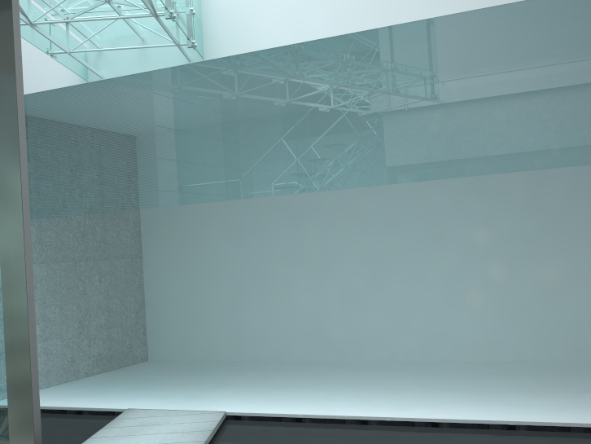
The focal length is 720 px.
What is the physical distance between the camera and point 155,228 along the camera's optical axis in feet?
27.9

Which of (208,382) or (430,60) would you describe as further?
(208,382)

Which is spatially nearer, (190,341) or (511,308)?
(511,308)

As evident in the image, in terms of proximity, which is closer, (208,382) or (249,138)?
(249,138)

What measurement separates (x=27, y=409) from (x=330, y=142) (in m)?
3.31

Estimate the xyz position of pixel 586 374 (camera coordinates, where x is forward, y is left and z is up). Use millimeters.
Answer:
(5817, -2395, -1253)

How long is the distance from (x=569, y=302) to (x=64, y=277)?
4941mm

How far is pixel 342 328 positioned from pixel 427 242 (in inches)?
50.5

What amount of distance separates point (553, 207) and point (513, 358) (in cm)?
148

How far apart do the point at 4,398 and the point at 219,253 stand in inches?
235

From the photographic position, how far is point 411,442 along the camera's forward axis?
14.4 feet

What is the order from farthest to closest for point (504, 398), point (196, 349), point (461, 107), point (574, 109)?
point (196, 349)
point (504, 398)
point (461, 107)
point (574, 109)

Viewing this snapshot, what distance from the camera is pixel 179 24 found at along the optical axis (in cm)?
470

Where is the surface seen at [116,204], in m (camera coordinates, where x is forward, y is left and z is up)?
(5.87, 1.43, 0.14)

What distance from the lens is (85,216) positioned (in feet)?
25.5

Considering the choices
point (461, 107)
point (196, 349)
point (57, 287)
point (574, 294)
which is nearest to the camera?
point (461, 107)

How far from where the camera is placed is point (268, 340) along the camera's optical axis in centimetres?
785

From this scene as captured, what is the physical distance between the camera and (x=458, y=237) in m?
6.96

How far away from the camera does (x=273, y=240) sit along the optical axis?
784cm

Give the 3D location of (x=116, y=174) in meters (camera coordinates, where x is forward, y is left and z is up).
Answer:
(5.87, 1.43, 0.38)

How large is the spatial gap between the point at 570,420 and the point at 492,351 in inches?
95.1

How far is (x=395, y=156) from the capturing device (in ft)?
16.0

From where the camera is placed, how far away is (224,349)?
809 centimetres
